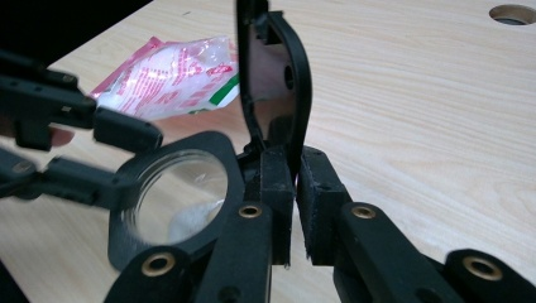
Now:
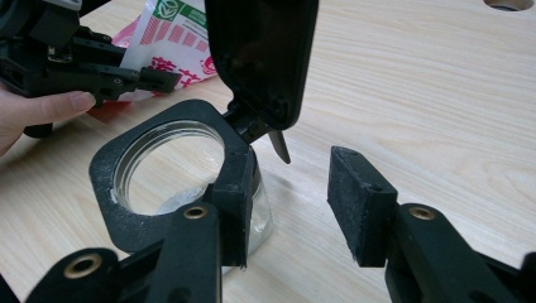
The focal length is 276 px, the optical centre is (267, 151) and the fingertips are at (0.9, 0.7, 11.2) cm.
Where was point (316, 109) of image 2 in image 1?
[327, 129]
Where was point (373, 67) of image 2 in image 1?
[382, 85]
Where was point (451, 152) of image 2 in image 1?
[462, 172]
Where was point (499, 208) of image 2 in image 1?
[512, 230]
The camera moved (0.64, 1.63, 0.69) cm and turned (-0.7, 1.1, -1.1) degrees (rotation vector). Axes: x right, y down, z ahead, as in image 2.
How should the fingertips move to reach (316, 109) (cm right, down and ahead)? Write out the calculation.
In image 1: (327, 129)
Lens distortion: small
Corrected for the turn = (327, 129) rotated by (0.7, -1.1, 1.1) degrees = (322, 127)
Disparity in y = 127 - 109 = 18 px
Pixels from centre = 127 - 151 = -24 px
Depth = (focal length * move down - pixels from centre * move ahead) / disparity = (276 * 1.63 - (-24) * 0.69) / 18 = (449.88 - (-16.56)) / 18 = 466.44 / 18 = 25.9 cm
Right of the camera = (x - centre x) * depth / focal length = (316 - 267) * 25.9 / 276 = 4.6 cm
Down from the camera = (y - centre y) * depth / focal length = (109 - 151) * 25.9 / 276 = -3.9 cm
From the fingertips = (right, down, depth) - fingertips = (4.6, -3.9, 25.9) - (0.9, 0.7, 11.2) = (3.7, -4.6, 14.7) cm
Between the fingers? no
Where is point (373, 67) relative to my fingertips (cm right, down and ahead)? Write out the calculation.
In image 1: (382, 85)
Lens distortion: small
Corrected for the turn = (382, 85) rotated by (0.7, -1.1, 1.1) degrees = (377, 84)
Disparity in y = 84 - 67 = 17 px
Pixels from centre = 84 - 151 = -67 px
Depth = (focal length * move down - pixels from centre * move ahead) / disparity = (276 * 1.63 - (-67) * 0.69) / 17 = (449.88 - (-46.23)) / 17 = 496.11 / 17 = 29.2 cm
Right of the camera = (x - centre x) * depth / focal length = (373 - 267) * 29.2 / 276 = 11.2 cm
Down from the camera = (y - centre y) * depth / focal length = (67 - 151) * 29.2 / 276 = -8.9 cm
From the fingertips = (right, down, depth) - fingertips = (11.2, -8.9, 29.2) - (0.9, 0.7, 11.2) = (10.3, -9.6, 18.0) cm
Between the fingers? no
